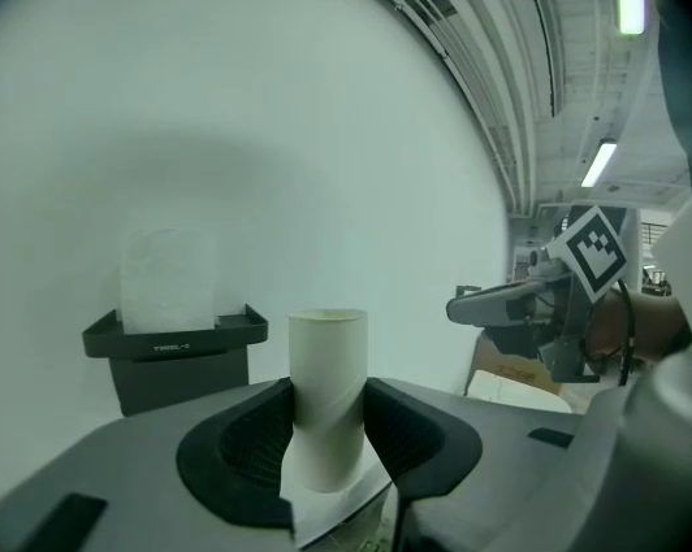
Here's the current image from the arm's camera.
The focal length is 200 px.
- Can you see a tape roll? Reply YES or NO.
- NO
- Is the bare cardboard core at less than 40 millimetres from the camera? Reply YES or NO.
- NO
- Tell me the distance from the viewpoint to pixel (484,196). A rough figure will do. Say it as you would aloud.
- One thousand four hundred sixty millimetres
- For this image, is the black holder less than 60 millimetres away from the camera? Reply YES or NO.
- NO
- Tell me how far into the scene pixel (263,417) sits, measured from the camera. A rough figure will do. Say it as you would aloud.
- Sixty-four millimetres
